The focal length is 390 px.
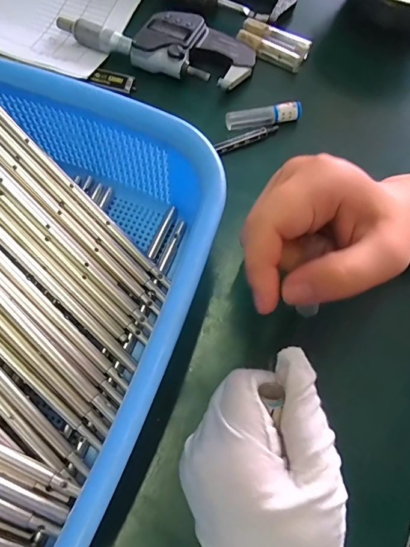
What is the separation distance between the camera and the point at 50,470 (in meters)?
0.21

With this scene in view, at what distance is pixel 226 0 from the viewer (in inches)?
12.89

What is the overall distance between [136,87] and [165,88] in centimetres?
2.3

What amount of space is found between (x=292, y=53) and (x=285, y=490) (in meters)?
0.31

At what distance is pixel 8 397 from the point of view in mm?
209

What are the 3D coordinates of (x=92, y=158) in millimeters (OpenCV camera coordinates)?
(-81, -82, 277)

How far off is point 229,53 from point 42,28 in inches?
6.31

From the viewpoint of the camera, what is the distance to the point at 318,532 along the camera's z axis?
162 mm

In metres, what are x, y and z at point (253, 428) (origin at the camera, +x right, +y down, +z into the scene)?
(0.021, 0.068, 0.169)

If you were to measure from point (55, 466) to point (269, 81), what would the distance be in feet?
1.06

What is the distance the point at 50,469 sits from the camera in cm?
20.8

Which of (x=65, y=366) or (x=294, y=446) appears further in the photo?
(x=65, y=366)

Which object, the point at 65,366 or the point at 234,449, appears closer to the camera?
the point at 234,449

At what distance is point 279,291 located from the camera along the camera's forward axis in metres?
0.18

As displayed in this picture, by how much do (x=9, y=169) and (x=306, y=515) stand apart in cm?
23.5

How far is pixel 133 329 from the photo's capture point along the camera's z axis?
0.24 metres

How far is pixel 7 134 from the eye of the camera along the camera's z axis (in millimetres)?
229

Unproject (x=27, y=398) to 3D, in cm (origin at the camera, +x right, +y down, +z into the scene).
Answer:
(-9.7, 6.8, 21.2)

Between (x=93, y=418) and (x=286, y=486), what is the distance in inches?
4.36

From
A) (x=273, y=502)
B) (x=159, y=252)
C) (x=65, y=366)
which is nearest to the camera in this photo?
(x=273, y=502)

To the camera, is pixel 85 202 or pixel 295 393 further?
pixel 85 202

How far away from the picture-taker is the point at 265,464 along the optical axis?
0.16 meters

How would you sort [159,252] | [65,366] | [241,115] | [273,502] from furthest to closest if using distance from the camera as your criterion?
[241,115] > [159,252] > [65,366] > [273,502]
